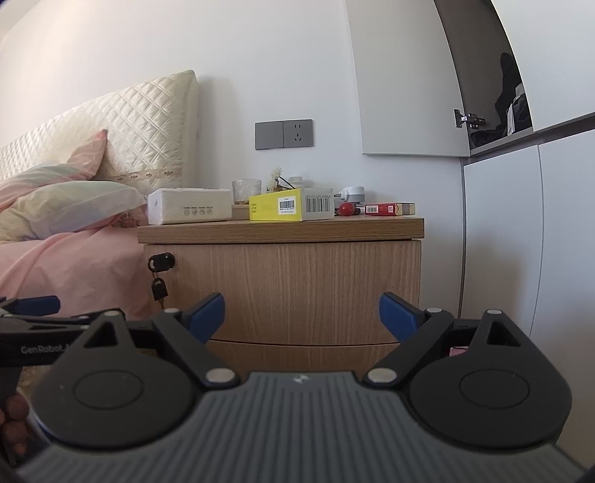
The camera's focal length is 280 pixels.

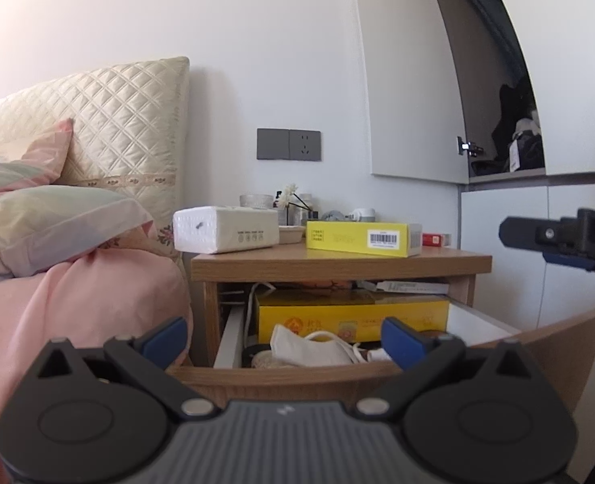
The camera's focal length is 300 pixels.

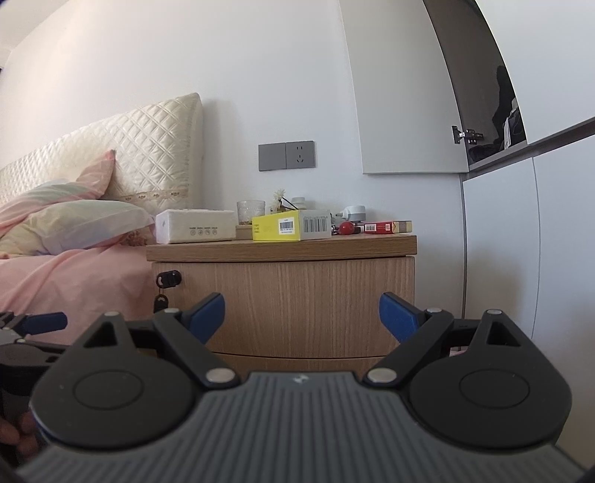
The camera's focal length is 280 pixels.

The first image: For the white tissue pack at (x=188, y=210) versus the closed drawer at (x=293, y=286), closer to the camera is the closed drawer.
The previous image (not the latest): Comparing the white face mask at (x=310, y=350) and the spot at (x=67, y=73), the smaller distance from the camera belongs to the white face mask at (x=310, y=350).
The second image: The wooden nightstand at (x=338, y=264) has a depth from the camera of 33.4 cm.
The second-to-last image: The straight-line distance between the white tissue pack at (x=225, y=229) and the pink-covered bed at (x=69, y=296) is 20.5 cm.
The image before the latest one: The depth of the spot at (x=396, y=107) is 79.2 cm.
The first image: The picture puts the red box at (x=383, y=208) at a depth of 47.9 cm.
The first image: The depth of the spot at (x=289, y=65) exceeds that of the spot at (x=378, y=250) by 43.7 cm.
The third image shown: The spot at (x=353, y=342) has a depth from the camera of 35.8 cm.
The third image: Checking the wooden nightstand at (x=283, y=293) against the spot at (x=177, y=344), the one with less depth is the spot at (x=177, y=344).
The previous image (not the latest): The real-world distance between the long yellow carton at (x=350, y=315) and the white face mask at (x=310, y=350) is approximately 7.8 cm.
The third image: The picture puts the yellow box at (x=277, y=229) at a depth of 40.4 cm.
